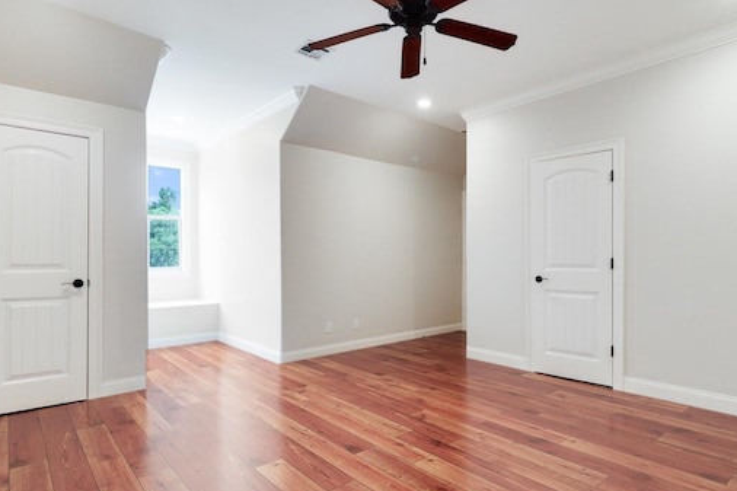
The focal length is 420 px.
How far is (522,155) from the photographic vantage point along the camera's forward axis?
14.7ft

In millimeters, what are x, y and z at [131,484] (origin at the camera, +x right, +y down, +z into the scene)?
(-1240, 1263, 2254)

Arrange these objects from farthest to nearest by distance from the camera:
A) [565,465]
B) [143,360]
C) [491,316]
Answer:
[491,316]
[143,360]
[565,465]

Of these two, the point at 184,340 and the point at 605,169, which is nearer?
the point at 605,169

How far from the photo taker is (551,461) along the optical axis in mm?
2387

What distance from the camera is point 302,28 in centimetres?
333

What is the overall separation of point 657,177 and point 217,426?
4003mm

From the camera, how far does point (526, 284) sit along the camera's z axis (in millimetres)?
4372

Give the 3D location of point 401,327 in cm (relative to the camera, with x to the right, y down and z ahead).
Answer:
(49, 118, 601)

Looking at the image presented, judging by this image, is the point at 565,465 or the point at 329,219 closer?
the point at 565,465

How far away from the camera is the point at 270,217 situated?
200 inches

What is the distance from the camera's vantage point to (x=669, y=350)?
11.0 feet

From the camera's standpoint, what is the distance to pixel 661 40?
131 inches

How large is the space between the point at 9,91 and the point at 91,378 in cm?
235

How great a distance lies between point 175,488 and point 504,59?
3.93 meters

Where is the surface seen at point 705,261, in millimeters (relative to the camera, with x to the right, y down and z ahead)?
(2653, 129, 3179)

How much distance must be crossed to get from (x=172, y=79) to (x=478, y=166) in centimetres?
330

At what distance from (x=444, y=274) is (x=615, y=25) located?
4094mm

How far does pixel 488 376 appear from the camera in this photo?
13.6ft

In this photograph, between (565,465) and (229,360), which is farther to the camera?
(229,360)

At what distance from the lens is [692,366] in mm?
3212

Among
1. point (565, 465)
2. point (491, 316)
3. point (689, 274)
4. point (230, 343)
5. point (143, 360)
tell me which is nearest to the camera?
point (565, 465)

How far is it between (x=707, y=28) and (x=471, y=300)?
3.19 m
